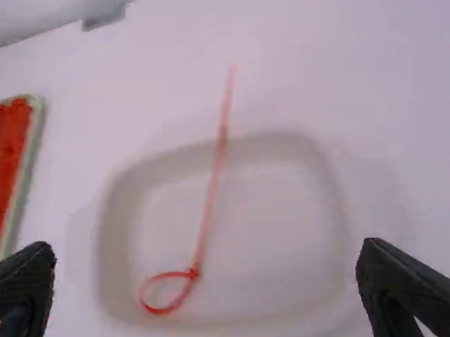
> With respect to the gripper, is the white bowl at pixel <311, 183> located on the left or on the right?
Right
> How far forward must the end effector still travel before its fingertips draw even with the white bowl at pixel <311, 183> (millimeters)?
Roughly 147 mm
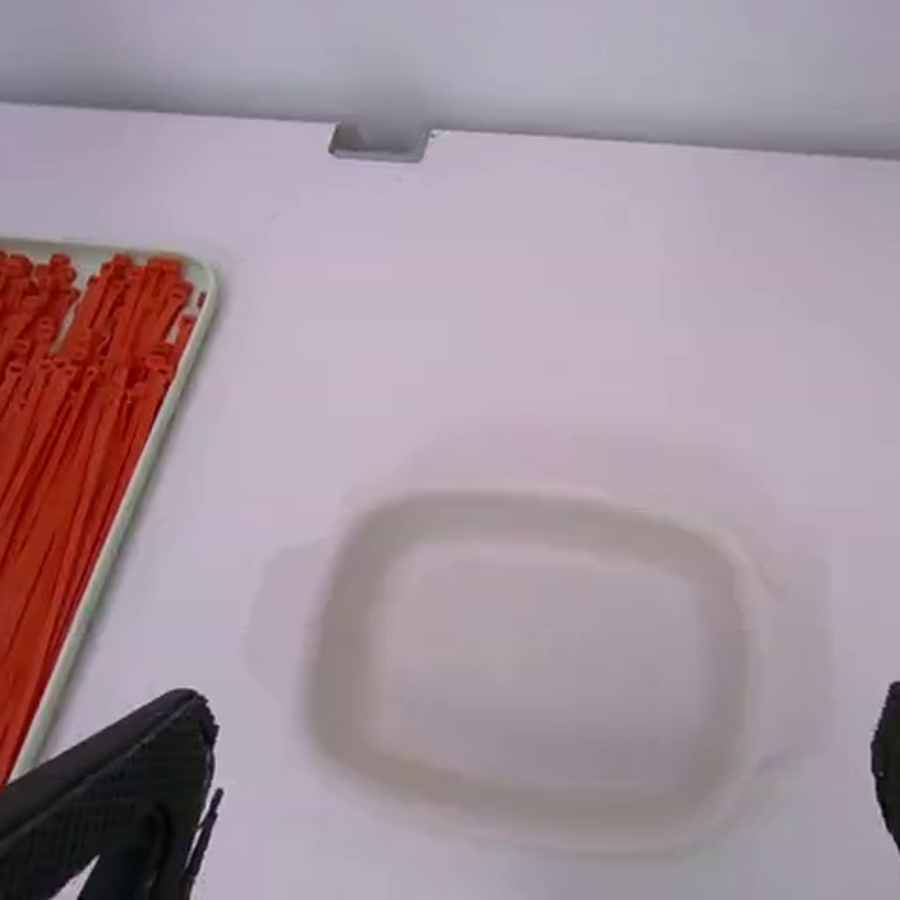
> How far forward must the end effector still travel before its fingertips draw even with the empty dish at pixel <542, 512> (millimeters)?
Roughly 229 mm
